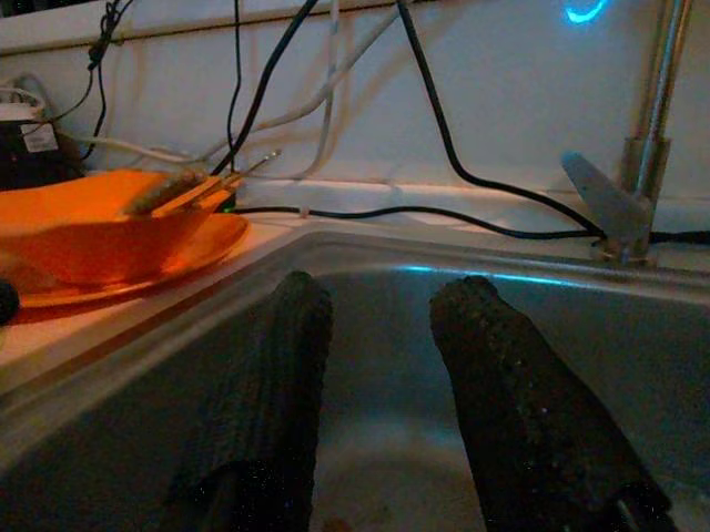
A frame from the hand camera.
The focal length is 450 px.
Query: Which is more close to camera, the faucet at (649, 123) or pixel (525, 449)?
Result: pixel (525, 449)
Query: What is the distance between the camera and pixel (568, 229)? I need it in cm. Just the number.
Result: 35.5
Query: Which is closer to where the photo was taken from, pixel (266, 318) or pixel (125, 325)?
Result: pixel (266, 318)
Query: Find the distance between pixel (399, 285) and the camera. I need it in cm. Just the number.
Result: 33.9
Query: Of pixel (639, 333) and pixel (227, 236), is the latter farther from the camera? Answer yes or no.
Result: Yes.
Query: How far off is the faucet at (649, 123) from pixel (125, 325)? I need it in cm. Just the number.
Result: 35.0
